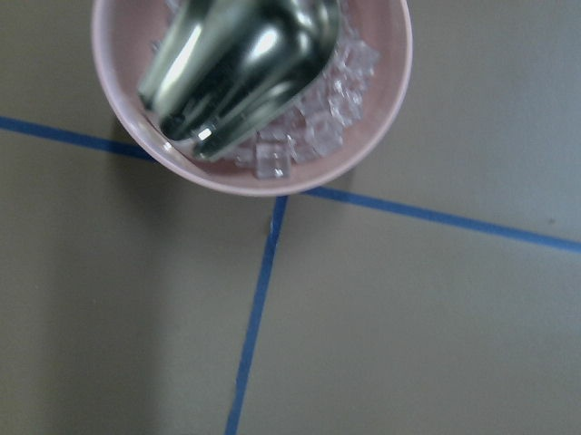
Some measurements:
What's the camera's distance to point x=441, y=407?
38.9 cm.
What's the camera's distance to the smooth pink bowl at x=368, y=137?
28.3 cm.
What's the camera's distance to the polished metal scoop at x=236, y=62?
28.0 cm.
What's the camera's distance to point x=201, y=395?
35.8 cm.
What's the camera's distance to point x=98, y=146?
34.0 cm.
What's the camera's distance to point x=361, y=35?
31.6 cm.
